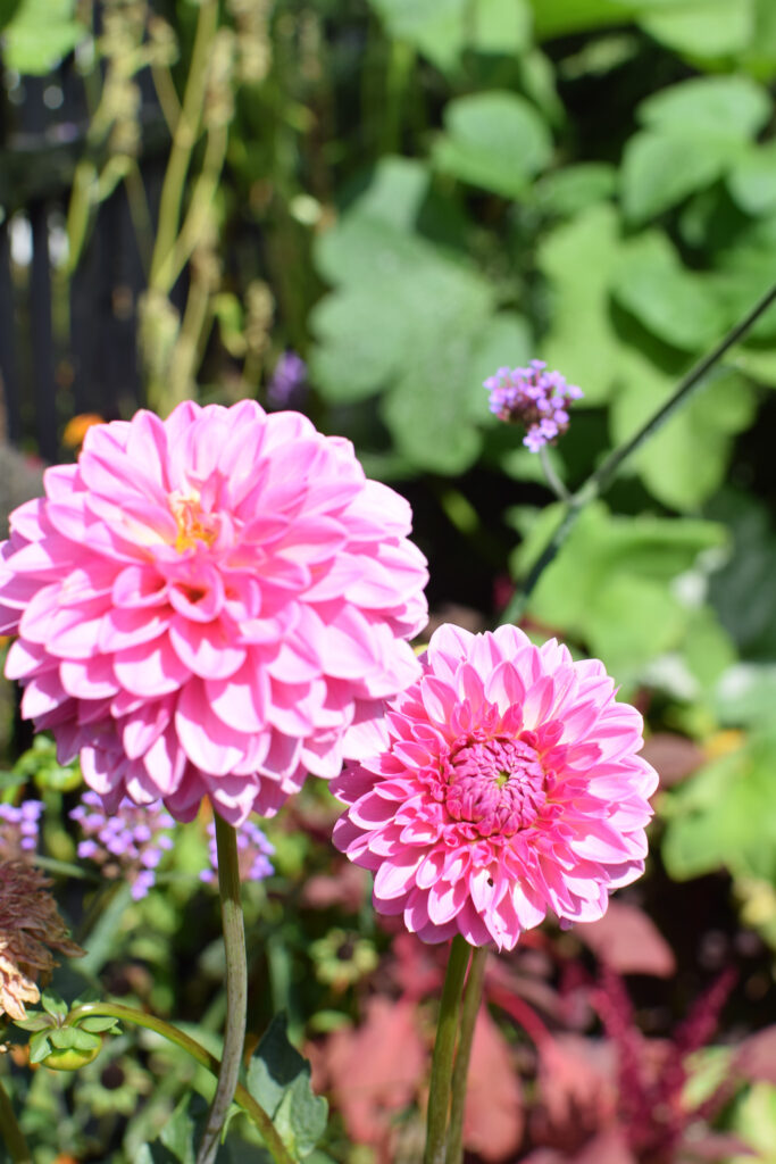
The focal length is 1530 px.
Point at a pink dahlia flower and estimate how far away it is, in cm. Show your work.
Pixel: (499, 790)
Endpoints: (401, 912), (601, 665)
Size in the image = sqrt((601 - 401)^2 + (912 - 665)^2) = 318 px
Physical size ≈ 8.8 cm
Distance from the camera = focal length * physical size / size in the image = 1530 * 8.8 / 318 = 42.3 cm
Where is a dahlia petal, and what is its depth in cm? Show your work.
Pixel: (206, 732)
Endpoints: (183, 689), (227, 772)
Size in the image = sqrt((227 - 183)^2 + (772 - 689)^2) = 94 px
Physical size ≈ 2.3 cm
Distance from the camera = focal length * physical size / size in the image = 1530 * 2.3 / 94 = 37.4 cm
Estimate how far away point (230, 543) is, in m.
0.401
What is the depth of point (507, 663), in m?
0.421
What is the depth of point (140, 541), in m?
0.401
